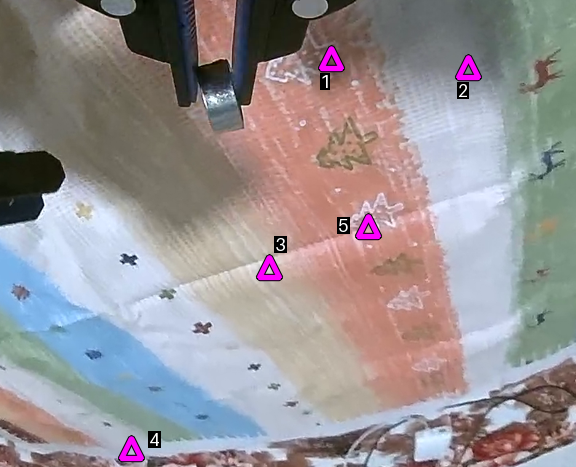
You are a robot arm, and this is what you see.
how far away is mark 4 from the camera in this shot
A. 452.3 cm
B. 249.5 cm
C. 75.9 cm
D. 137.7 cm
C
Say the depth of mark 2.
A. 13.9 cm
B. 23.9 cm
B
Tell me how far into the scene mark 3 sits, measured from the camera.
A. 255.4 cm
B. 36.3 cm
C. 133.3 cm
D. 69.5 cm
B
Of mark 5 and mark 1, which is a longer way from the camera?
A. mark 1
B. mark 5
B
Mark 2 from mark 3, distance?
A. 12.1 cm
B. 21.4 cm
B
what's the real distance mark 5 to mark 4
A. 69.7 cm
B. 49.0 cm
A
